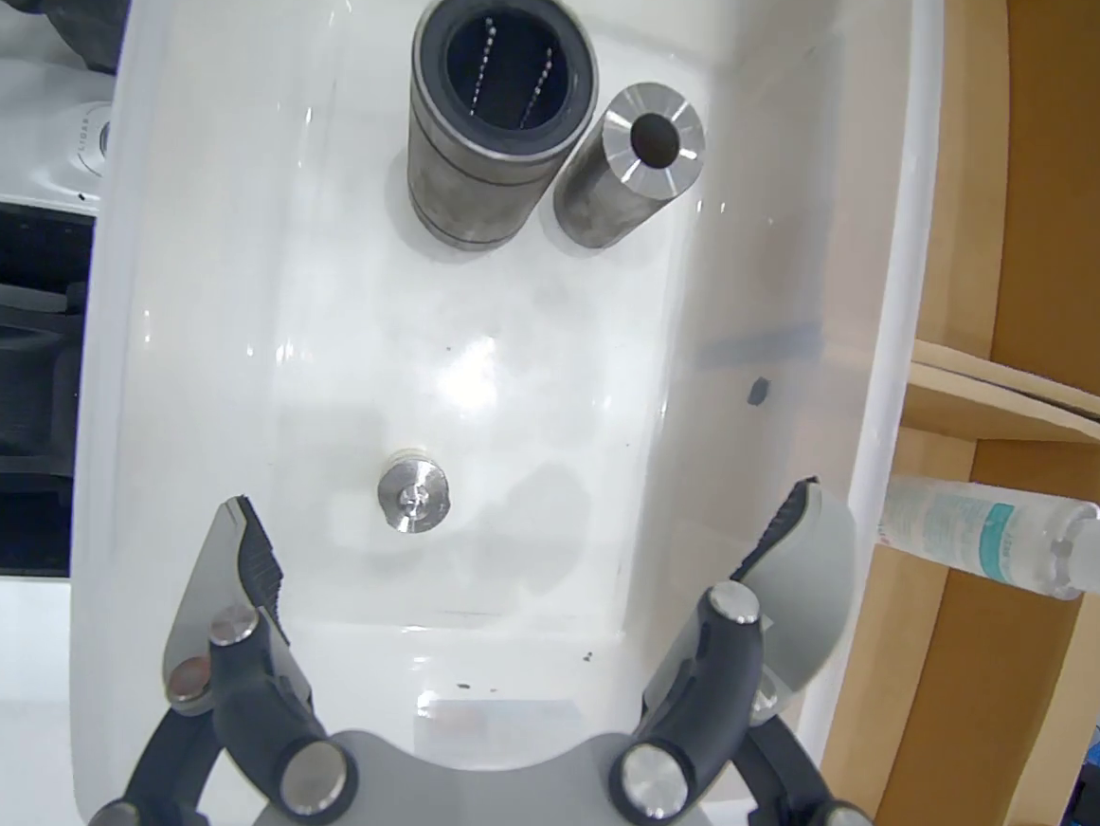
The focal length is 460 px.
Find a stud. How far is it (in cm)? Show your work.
Position in the image: (415, 497)
Endpoints: (408, 451), (418, 533)
Size in the image = √((418 - 408)² + (533 - 451)²) = 83 px
Real size ≈ 2.8 cm
Depth = focal length × real size / size in the image = 460 × 2.8 / 83 = 15.5 cm
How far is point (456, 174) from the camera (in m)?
0.13
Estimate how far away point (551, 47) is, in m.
0.12
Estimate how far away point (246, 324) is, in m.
0.17
